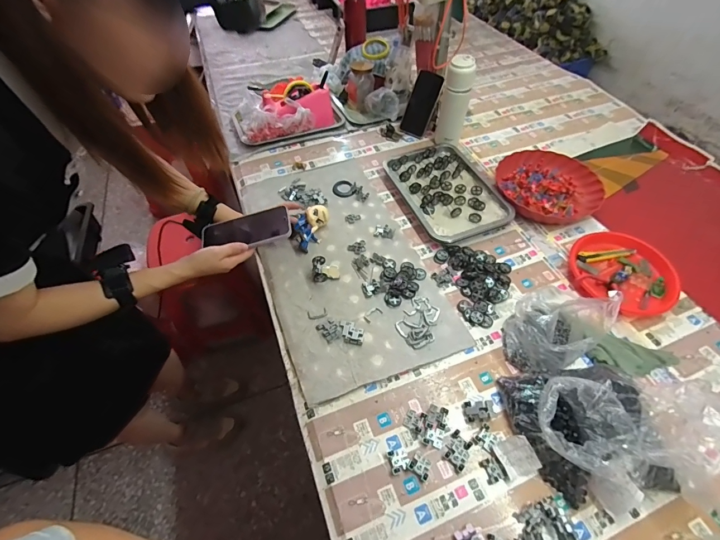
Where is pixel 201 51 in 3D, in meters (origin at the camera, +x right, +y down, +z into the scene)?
(-0.620, -0.853, 1.382)

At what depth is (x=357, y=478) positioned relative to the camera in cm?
50.8

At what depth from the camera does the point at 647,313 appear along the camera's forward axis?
668 millimetres

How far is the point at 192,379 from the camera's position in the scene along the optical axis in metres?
1.207

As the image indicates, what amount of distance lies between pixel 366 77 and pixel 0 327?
0.980m

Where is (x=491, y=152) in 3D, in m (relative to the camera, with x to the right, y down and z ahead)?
(0.357, -0.319, 0.963)

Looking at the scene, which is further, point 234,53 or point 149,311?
point 234,53

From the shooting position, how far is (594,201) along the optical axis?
813 mm

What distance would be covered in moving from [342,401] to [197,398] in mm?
847

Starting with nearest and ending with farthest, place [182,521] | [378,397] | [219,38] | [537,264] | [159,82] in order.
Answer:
[159,82]
[378,397]
[537,264]
[182,521]
[219,38]

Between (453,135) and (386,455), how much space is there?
2.544ft

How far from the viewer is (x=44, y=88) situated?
0.369 metres

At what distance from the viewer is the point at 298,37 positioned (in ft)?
4.704

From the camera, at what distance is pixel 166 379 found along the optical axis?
1.271 meters

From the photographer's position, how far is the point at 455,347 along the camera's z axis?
0.633m

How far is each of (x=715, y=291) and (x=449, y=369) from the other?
600 millimetres

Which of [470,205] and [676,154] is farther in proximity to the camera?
[676,154]

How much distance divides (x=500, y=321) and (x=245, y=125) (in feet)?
2.693

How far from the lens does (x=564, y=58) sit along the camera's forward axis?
2063mm

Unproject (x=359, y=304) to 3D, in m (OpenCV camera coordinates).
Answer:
(-0.002, 0.067, 0.685)

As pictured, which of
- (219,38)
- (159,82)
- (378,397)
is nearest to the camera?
(159,82)

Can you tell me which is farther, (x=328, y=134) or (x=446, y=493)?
(x=328, y=134)

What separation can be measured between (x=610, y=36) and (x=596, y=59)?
0.113 meters
